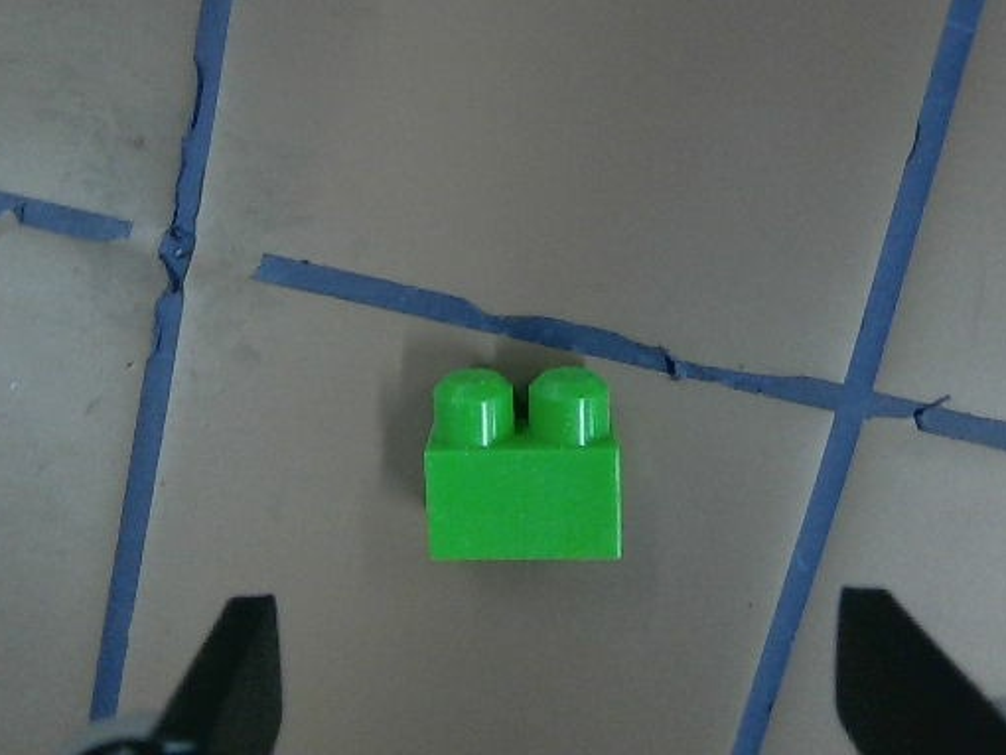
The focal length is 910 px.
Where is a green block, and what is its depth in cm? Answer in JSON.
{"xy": [513, 489], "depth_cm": 29.3}
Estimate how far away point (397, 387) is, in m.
0.322
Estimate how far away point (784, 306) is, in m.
0.309
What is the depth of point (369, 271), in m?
0.315
